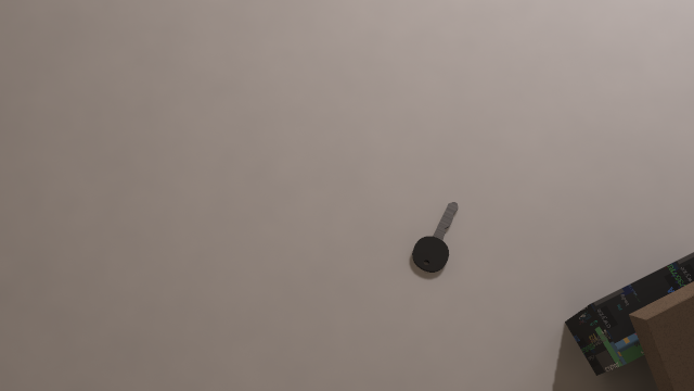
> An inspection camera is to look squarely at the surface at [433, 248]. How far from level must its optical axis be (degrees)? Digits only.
90
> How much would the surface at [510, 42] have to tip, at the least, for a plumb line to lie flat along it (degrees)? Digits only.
90
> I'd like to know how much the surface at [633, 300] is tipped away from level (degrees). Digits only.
0
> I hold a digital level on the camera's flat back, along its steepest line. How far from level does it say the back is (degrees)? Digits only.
22
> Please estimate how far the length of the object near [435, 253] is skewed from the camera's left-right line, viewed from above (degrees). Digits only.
54
